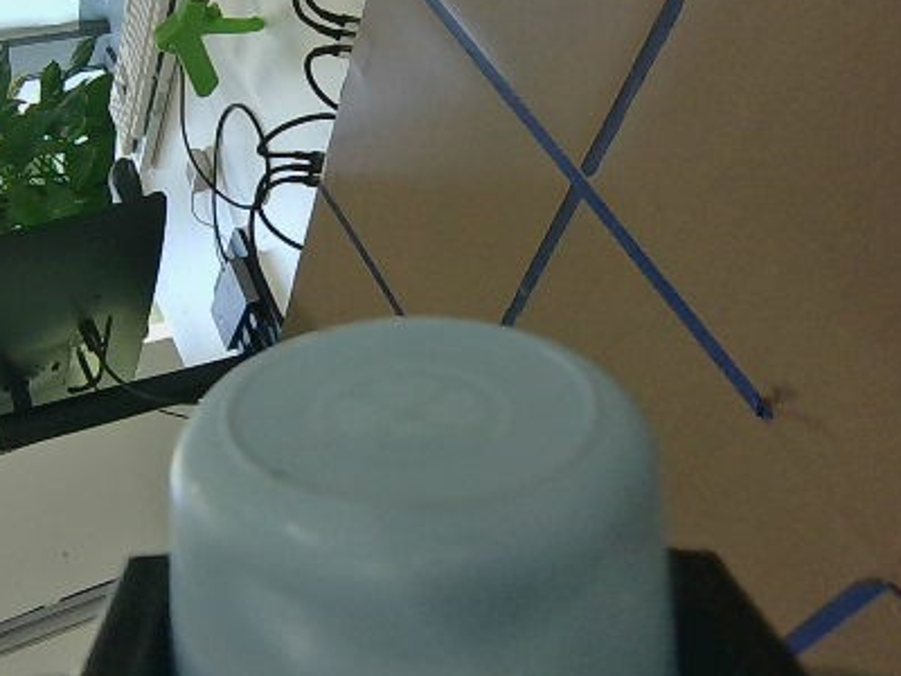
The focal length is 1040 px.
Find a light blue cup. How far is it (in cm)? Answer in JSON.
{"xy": [417, 548], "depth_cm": 10.4}
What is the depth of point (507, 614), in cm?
10.4
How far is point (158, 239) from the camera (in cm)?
112.4
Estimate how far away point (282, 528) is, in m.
0.108
